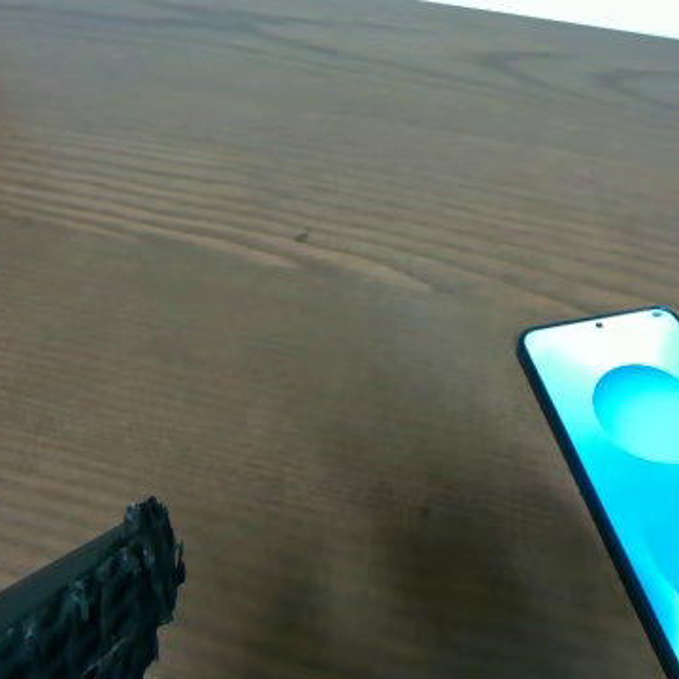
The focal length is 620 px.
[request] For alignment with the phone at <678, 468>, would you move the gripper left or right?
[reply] Right.
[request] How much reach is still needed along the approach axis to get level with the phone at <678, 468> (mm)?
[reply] 105 mm.
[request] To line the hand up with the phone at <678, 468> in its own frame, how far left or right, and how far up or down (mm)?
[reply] Right by 88 mm / down by 65 mm.
